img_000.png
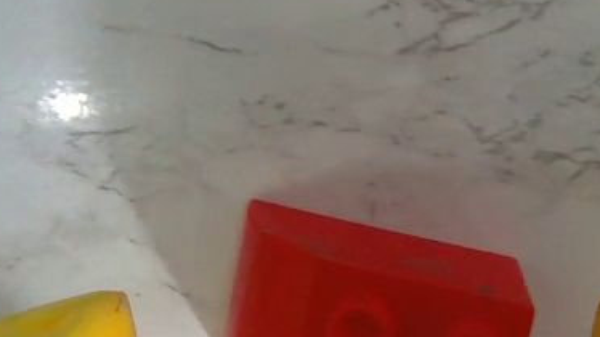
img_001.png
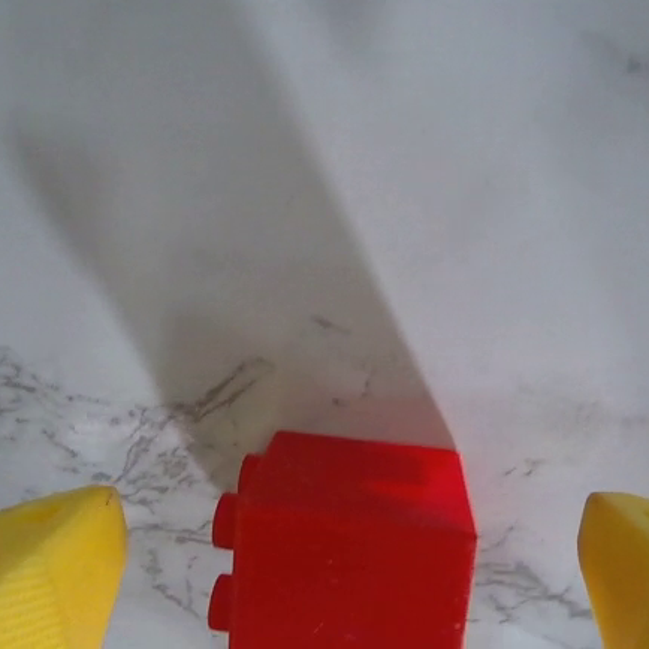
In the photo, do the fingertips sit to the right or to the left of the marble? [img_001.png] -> Left.
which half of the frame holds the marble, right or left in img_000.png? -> Left.
